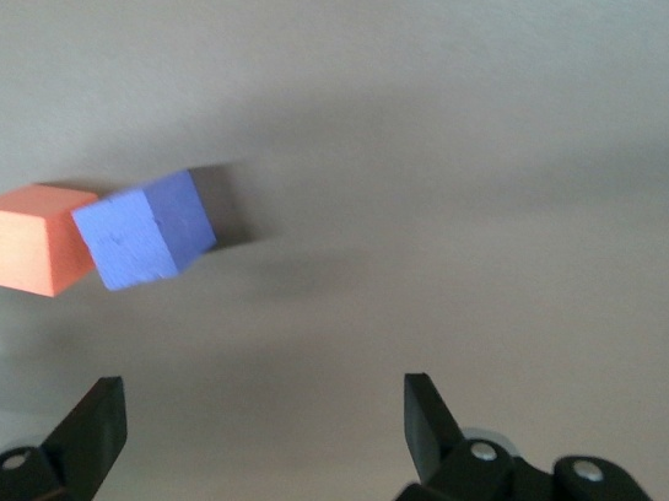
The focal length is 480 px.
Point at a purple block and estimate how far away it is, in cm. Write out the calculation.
Location: (143, 233)
Edges: (92, 255), (204, 211)
Span in the image = √((204 − 92)² + (255 − 211)²) = 120 px
True span ≈ 8.0 cm
Distance from the camera = focal length × true span ÷ span in the image = 480 × 8.0 ÷ 120 = 32.0 cm
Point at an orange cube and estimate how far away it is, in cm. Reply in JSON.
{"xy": [31, 249], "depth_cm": 32.3}
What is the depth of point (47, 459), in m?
0.11
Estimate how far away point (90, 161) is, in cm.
36.0
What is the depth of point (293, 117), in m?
0.31
